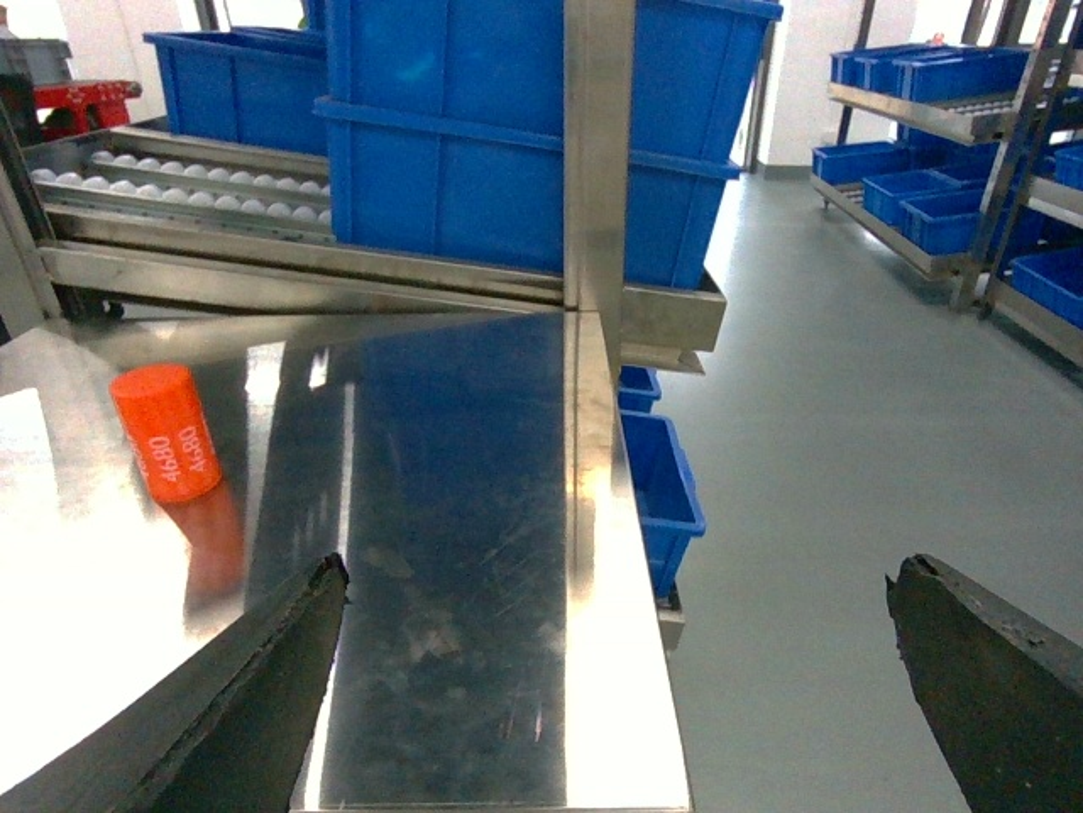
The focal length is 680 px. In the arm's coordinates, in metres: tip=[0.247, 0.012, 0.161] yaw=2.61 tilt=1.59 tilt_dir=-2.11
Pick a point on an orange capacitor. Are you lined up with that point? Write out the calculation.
Orange capacitor: pixel (166, 431)
Where the gripper would land if lowered vertically: below the image
Gap right in the image ≈ -0.261 m
Gap up in the image ≈ 0.290 m
Image right, in the arm's axes = (cos(yaw), sin(yaw)) = (cos(2.61), sin(2.61)) = (-0.862, 0.507)
Image up, in the arm's axes = (-sin(yaw), cos(yaw)) = (-0.507, -0.862)
Move = gap right × image right + gap up × image up = -0.261 × (-0.862, 0.507) + 0.290 × (-0.507, -0.862) = (0.078, -0.382) m
New position = tip + move = (0.247, 0.012) + (0.078, -0.382) = (0.325, -0.370) m
Length of the move = √(0.078² + (-0.382)²) = 0.390 m
Lined up (within 0.02 m)? 0.390 ≥ 0.02, so no
